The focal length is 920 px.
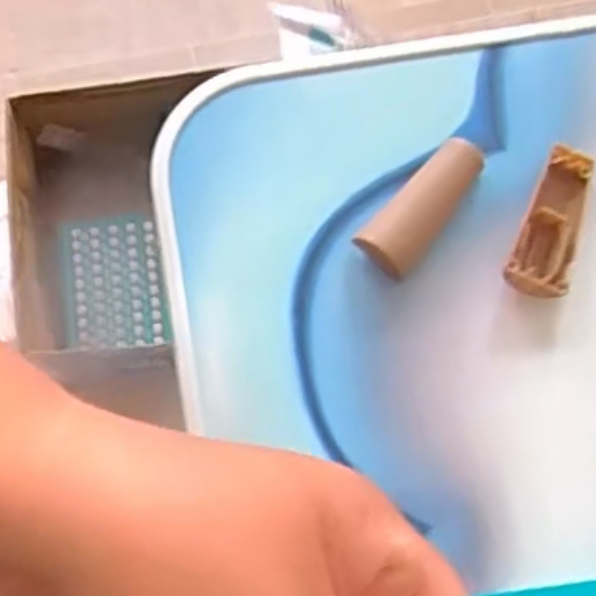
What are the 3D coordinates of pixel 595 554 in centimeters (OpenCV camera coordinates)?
(8.9, 7.7, 27.4)

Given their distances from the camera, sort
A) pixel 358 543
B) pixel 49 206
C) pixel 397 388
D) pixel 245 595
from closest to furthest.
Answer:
pixel 245 595, pixel 358 543, pixel 397 388, pixel 49 206

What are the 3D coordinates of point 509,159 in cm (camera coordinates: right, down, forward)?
(7.2, -4.7, 31.8)

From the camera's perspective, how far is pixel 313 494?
199 millimetres

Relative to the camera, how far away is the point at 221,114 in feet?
1.04

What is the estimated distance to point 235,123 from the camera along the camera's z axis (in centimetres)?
31.9

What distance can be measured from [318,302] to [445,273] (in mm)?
43

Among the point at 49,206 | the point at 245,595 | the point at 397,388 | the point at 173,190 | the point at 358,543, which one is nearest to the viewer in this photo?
the point at 245,595

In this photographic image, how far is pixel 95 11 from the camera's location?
913 mm

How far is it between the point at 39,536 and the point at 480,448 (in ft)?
0.48

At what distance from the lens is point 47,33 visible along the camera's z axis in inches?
36.06

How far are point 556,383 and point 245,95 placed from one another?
0.14 metres

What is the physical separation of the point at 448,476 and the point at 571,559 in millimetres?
44

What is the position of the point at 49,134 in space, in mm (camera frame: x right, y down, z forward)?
(-215, -141, 794)

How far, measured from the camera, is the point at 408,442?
27.9cm

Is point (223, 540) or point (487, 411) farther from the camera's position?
point (487, 411)

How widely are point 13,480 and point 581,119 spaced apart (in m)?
0.24

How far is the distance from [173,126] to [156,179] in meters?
0.02

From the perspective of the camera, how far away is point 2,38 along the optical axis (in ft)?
3.02

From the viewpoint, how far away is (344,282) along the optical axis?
300 mm

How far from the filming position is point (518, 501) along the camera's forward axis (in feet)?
0.91

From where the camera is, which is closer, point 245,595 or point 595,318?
point 245,595
